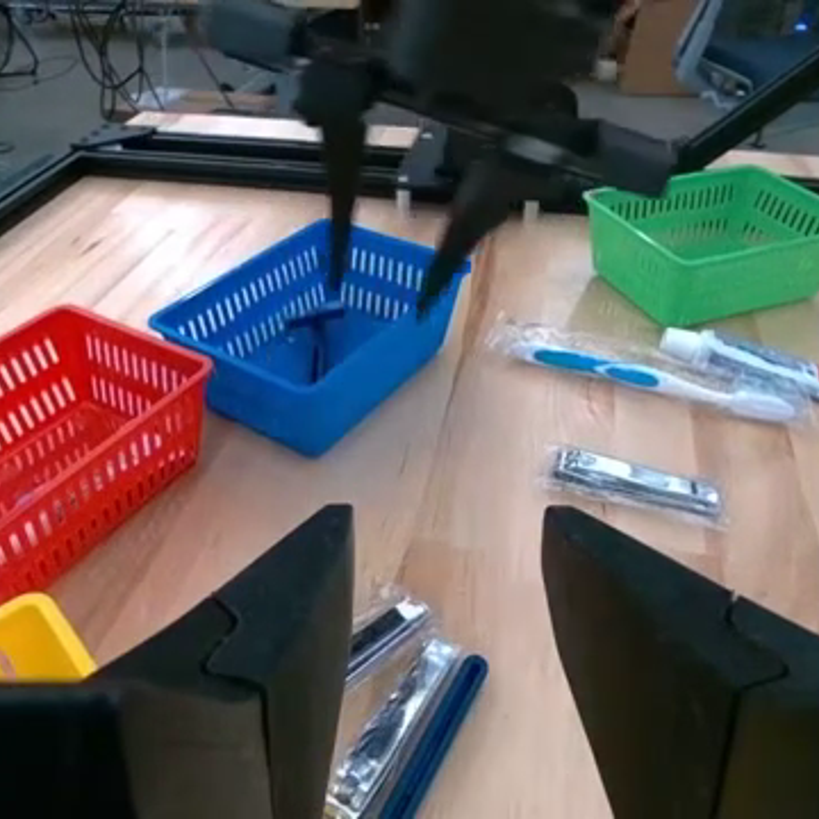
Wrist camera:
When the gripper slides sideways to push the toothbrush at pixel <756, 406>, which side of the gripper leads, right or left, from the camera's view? right
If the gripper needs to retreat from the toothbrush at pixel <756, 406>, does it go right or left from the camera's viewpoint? left
